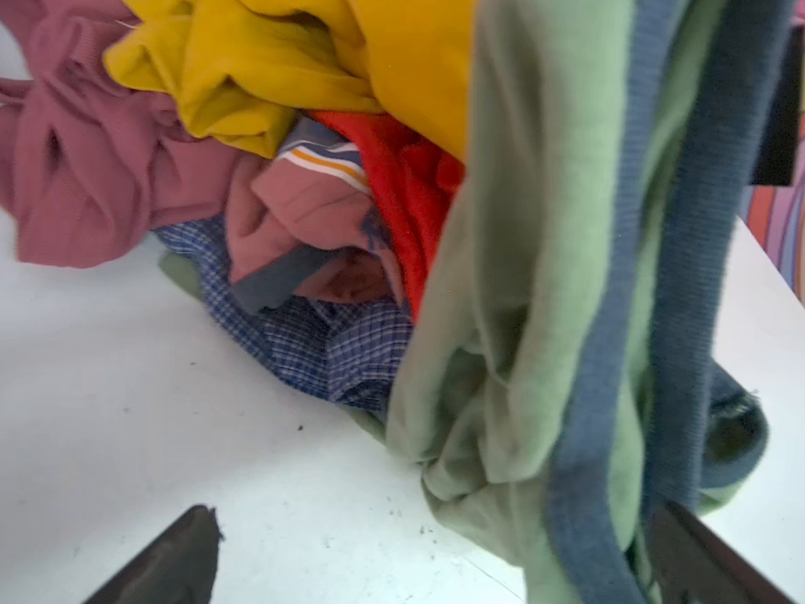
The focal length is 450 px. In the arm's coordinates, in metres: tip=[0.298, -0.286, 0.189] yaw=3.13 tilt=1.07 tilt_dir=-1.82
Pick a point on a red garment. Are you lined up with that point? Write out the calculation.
Red garment: at (413, 173)
Where the gripper would land if lowered straight down: (290, 561)
Offset right in the image: about 0.015 m
Offset up in the image: about 0.147 m
Image right, in the arm's axes = (cos(yaw), sin(yaw)) = (cos(3.13), sin(3.13)) = (-1.000, 0.012)
Image up, in the arm's axes = (-sin(yaw), cos(yaw)) = (-0.012, -1.000)
Move = offset right * image right + offset up * image up = 0.015 * (-1.000, 0.012) + 0.147 * (-0.012, -1.000) = (-0.017, -0.147) m
Goal = tip + move = (0.298, -0.286) + (-0.017, -0.147) = (0.281, -0.433) m
Distance to move = sqrt((-0.017)^2 + (-0.147)^2) = 0.148 m
Lined up (within 0.02 m)? 0.148 >= 0.02, so no
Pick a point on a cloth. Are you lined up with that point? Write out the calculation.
Cloth: at (83, 154)
Where the gripper would land if lowered straight down: (290, 561)
Offset right in the image: about -0.135 m
Offset up in the image: about 0.161 m
Image right, in the arm's axes = (cos(yaw), sin(yaw)) = (cos(3.13), sin(3.13)) = (-1.000, 0.012)
Image up, in the arm's axes = (-sin(yaw), cos(yaw)) = (-0.012, -1.000)
Move = offset right * image right + offset up * image up = -0.135 * (-1.000, 0.012) + 0.161 * (-0.012, -1.000) = (0.133, -0.163) m
Goal = tip + move = (0.298, -0.286) + (0.133, -0.163) = (0.431, -0.449) m
Distance to move = sqrt(0.133^2 + (-0.163)^2) = 0.210 m
Lined up (within 0.02 m)? 0.210 >= 0.02, so no
